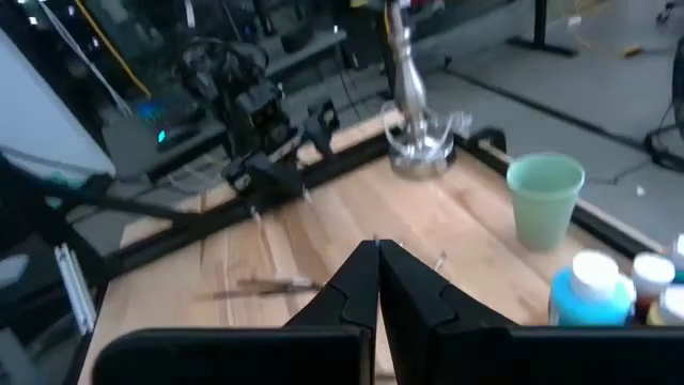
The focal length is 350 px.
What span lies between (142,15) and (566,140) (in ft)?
10.95

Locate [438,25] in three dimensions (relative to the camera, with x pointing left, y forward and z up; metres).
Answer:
(-0.962, 3.746, 1.814)

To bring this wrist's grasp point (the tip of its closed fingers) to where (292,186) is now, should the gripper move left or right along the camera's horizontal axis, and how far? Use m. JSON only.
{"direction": "left", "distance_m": 0.085}

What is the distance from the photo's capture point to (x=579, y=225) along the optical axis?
46.4cm

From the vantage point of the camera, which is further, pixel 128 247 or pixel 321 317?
pixel 128 247

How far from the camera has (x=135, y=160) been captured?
92.4 cm

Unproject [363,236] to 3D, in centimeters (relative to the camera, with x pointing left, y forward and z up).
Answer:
(-2.3, 56.6, -7.2)

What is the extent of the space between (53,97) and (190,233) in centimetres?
311.4

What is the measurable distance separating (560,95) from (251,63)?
2.42 m

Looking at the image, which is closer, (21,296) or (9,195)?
(9,195)

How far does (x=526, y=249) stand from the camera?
0.46 metres

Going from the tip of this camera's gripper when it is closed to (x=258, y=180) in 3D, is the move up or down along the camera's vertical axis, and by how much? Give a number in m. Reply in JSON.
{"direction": "up", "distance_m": 0.035}

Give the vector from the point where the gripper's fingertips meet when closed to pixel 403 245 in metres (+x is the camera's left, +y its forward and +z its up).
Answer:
(-0.071, 0.420, -0.062)

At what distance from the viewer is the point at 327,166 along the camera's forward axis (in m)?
0.74

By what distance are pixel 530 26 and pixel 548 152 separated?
2.14 metres

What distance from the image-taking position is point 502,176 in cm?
58.8

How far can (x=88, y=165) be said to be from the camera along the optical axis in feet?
10.12

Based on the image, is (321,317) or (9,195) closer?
(321,317)

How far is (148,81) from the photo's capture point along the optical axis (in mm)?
3100

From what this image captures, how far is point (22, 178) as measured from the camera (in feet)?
1.70

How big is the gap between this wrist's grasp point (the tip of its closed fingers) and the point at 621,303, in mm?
230

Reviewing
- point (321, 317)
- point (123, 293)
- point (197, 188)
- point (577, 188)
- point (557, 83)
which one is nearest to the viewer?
point (321, 317)

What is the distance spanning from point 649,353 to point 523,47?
11.893 ft

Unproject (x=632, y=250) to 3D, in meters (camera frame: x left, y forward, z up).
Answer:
(-0.331, 0.403, -0.068)

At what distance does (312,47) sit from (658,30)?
2.94 meters

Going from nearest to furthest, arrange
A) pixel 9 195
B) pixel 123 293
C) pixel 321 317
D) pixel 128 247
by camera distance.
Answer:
pixel 321 317
pixel 9 195
pixel 123 293
pixel 128 247

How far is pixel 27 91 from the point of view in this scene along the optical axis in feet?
8.88
